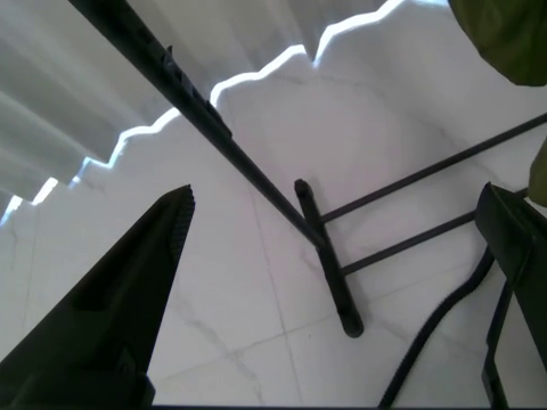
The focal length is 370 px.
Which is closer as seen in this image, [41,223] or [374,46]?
[374,46]

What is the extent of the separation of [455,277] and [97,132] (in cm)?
116.4

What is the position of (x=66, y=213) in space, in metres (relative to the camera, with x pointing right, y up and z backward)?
(-0.697, -0.029, -1.311)

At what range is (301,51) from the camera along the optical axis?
116.2 centimetres

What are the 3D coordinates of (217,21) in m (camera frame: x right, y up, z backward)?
(-0.158, 0.525, -1.068)

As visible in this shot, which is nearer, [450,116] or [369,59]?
[450,116]

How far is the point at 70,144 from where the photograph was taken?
125.2cm

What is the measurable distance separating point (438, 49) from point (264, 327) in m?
0.863

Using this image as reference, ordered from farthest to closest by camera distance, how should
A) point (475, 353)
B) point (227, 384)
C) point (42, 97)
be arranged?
point (42, 97) > point (227, 384) > point (475, 353)

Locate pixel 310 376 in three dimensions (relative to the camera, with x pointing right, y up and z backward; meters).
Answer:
(0.078, -0.355, -0.758)

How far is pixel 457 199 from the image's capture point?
788mm

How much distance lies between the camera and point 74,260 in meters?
1.203

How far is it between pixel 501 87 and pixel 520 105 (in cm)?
6.8

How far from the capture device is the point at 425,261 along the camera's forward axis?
760 millimetres

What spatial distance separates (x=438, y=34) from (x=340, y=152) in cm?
44.7

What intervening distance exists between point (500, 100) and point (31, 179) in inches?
58.18

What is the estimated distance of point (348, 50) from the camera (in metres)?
1.110

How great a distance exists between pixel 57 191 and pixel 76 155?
16.5 centimetres

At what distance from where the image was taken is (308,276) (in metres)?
0.854

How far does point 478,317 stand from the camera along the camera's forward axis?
26.65 inches

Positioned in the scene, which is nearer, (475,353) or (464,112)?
(475,353)

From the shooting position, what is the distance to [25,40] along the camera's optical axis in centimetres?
99.6

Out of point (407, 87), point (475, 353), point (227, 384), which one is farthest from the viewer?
point (407, 87)
